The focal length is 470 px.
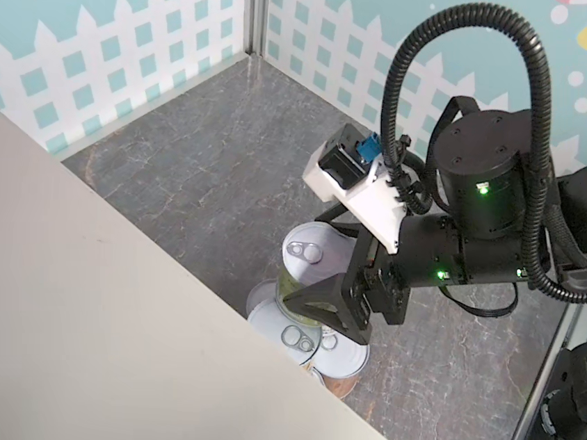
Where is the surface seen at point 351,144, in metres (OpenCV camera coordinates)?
(0.045, -0.049, 0.341)

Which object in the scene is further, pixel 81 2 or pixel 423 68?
pixel 423 68

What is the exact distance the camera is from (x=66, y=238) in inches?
8.52

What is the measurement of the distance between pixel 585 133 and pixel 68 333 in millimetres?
716

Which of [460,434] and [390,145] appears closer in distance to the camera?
[390,145]

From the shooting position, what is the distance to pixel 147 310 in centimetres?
19.9

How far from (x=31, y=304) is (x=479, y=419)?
1.707 ft

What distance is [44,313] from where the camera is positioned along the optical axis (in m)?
0.19

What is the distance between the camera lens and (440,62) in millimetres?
754

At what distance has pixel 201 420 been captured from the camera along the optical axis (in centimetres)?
17.2

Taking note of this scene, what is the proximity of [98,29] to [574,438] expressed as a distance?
2.637 feet

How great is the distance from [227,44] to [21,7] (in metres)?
0.39

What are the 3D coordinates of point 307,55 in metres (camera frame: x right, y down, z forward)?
(0.035, -0.290, 0.932)

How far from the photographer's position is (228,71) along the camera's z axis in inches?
35.58

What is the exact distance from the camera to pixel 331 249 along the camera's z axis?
1.445 ft

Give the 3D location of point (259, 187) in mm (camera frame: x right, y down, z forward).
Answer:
(-46, -44, 735)

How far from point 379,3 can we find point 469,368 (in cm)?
55.1

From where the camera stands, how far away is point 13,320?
190 millimetres

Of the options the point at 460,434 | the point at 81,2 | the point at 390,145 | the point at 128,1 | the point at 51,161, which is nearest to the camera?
the point at 51,161

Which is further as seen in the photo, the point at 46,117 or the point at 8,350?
the point at 46,117

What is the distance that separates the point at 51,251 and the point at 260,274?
17.08 inches

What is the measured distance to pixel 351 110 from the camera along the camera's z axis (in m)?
0.93

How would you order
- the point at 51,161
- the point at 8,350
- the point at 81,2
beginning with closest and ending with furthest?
the point at 8,350
the point at 51,161
the point at 81,2
